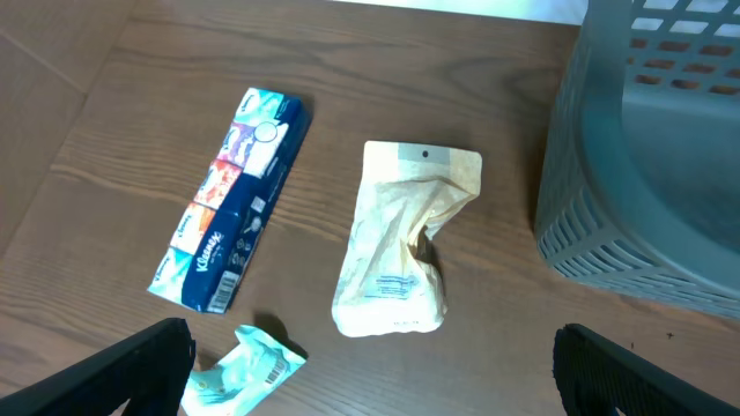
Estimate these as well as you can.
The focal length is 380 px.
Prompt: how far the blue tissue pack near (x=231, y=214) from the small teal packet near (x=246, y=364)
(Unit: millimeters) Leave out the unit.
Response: 159

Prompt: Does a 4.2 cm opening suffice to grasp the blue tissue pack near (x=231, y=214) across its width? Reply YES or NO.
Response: NO

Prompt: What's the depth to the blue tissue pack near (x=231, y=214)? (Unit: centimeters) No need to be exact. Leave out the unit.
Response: 41

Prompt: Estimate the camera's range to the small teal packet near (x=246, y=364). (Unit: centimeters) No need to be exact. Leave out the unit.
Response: 38

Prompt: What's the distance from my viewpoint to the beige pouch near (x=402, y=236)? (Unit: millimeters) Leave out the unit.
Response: 388

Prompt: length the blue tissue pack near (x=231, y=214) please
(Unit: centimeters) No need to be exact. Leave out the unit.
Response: 27

